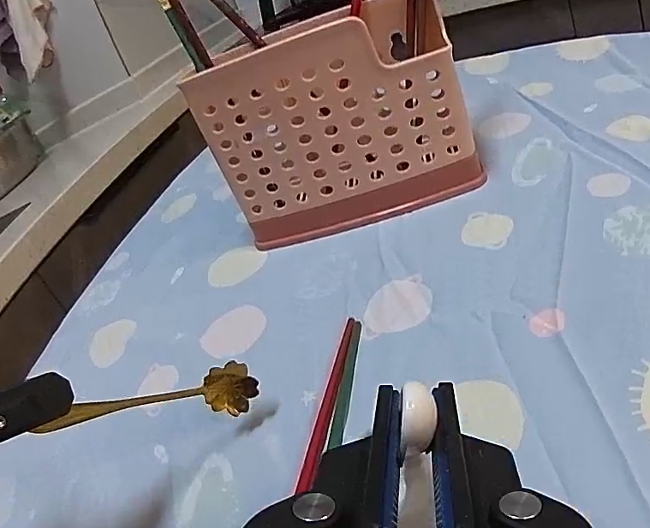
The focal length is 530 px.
Prompt: Of the two, pixel (327, 192) and pixel (215, 388), which one is farther back?
Response: Pixel (327, 192).

Prompt: Length of the straight line joining pixel (401, 176) and pixel (265, 139) (centimetres)?
Response: Roughly 10.0 cm.

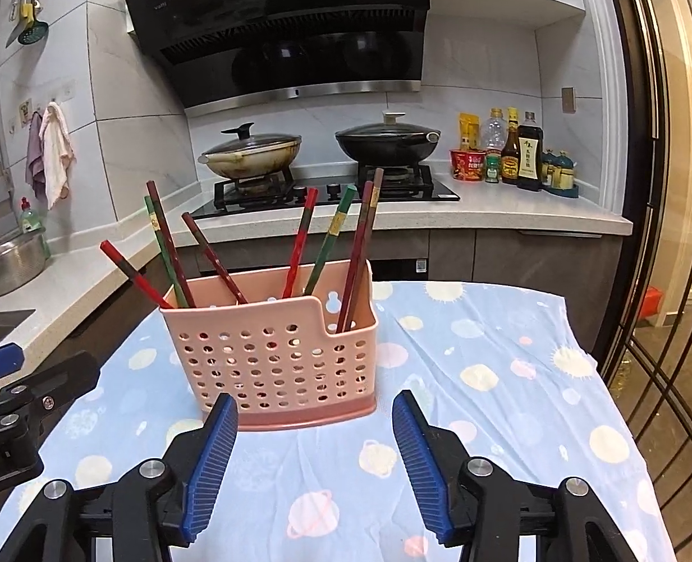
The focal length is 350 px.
Prompt: Of the two, pixel (561, 353) and pixel (372, 193), which one is farther back?
Response: Pixel (561, 353).

Prompt: Length of the straight line joining pixel (469, 468) and pixel (561, 353) (centimetres)?
Response: Roughly 41.9 cm.

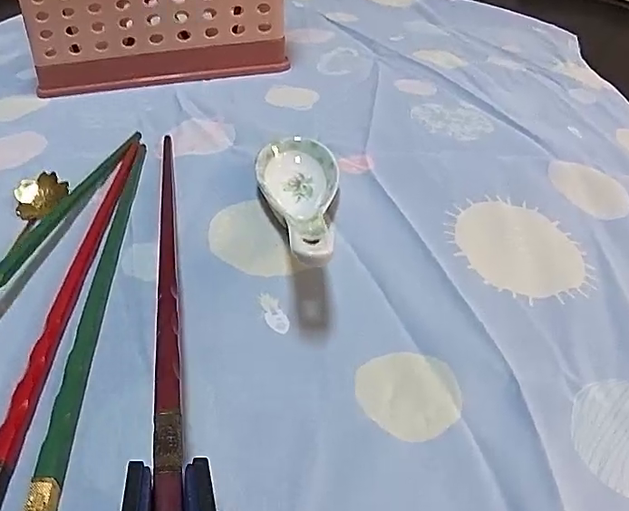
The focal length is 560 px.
Prompt: Of the two, pixel (169, 457) and pixel (333, 290), which one is farther back?
Response: Pixel (333, 290).

Prompt: Length of the straight line joining pixel (504, 246) and pixel (5, 36) (centimetres)?
Response: Roughly 56.1 cm.

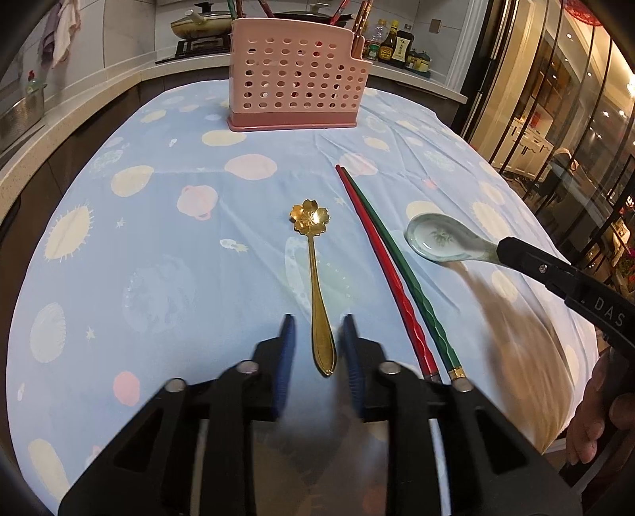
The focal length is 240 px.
Prompt: Of the two, pixel (133, 201) and pixel (483, 222), which one is farther back?
Response: Pixel (483, 222).

Prompt: Length of the straight line joining pixel (279, 363) and pixel (374, 141) (centimetres)?
Response: Roughly 30.3 cm.

